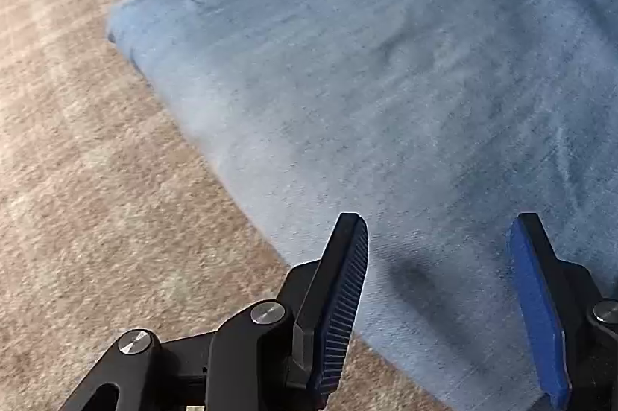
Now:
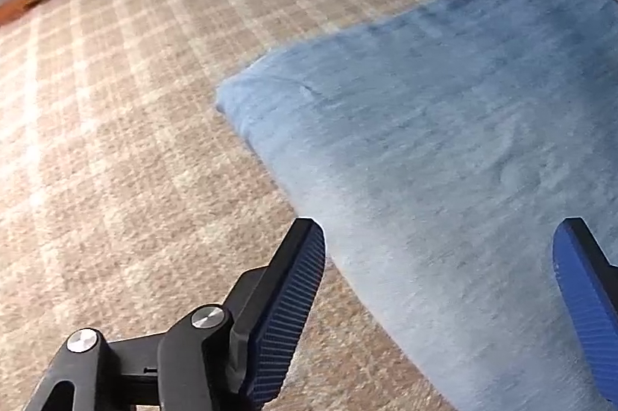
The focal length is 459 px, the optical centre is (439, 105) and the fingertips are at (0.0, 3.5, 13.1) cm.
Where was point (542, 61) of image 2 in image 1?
out of view
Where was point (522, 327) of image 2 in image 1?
[414, 211]
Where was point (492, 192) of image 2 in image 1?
[379, 73]
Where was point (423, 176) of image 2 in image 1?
[304, 61]
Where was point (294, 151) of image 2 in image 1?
[173, 56]
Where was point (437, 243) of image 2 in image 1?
[315, 127]
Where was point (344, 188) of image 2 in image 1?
[220, 82]
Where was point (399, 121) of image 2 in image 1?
[282, 17]
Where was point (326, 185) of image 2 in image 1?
[203, 82]
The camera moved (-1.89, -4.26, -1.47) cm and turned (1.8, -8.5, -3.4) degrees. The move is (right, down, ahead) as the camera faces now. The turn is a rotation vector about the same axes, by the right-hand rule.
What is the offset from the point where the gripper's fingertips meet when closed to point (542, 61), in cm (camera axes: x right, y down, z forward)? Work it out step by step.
Match in image 1: out of view, so can't triangulate
Estimated depth ≈ 25.1 cm
Right of the camera ≈ 5.8 cm
Down from the camera ≈ -2.5 cm
From the fingertips = (right, down, depth) - fingertips = (5.8, -2.5, 25.1) - (0.0, 3.5, 13.1) = (5.8, -6.0, 12.0) cm
Would closing now pinch that exact spot? no
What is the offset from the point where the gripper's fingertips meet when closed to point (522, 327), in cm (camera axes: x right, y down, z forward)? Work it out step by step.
Match in image 1: (414, 211)
Lens distortion: too large to triangulate
Estimated depth ≈ 15.0 cm
Right of the camera ≈ 3.0 cm
Down from the camera ≈ 8.1 cm
From the fingertips = (right, down, depth) - fingertips = (3.0, 8.1, 15.0) - (0.0, 3.5, 13.1) = (3.0, 4.6, 1.9) cm
Would closing now pinch that exact spot? no
